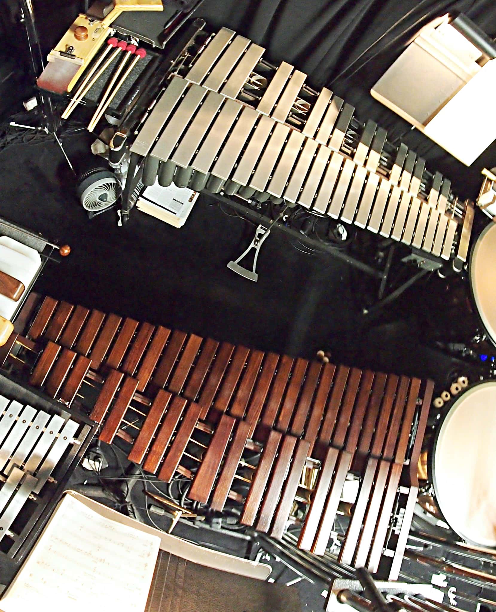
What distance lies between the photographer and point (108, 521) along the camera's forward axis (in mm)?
2162

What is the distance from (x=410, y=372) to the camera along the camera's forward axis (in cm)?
312

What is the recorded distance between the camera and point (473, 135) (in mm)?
2467

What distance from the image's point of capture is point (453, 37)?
7.47ft

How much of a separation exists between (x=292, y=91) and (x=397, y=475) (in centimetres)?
181

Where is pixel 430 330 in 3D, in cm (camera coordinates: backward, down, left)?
(-319, 15, -110)

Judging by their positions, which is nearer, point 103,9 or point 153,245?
point 103,9

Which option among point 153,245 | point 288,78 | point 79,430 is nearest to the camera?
point 79,430

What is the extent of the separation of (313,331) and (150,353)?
1.10 metres

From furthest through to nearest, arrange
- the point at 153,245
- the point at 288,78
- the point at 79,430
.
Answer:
the point at 153,245
the point at 288,78
the point at 79,430

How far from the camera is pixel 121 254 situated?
2.88 meters

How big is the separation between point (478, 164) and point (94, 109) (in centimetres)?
203

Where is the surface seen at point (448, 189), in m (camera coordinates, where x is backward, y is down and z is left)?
(-2.77, -0.62, -1.05)

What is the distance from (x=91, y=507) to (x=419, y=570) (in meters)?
1.85

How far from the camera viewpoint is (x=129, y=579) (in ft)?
6.90

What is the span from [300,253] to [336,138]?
85 centimetres

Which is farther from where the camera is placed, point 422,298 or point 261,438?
point 422,298

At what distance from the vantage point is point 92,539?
2090mm

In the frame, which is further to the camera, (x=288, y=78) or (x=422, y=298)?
(x=422, y=298)

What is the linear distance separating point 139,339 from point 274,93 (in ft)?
4.11

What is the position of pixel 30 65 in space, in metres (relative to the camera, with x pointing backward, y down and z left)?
(-2.72, -1.24, 1.12)

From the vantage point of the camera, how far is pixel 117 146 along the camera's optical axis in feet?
6.95

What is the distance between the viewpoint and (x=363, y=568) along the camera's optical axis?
221 centimetres
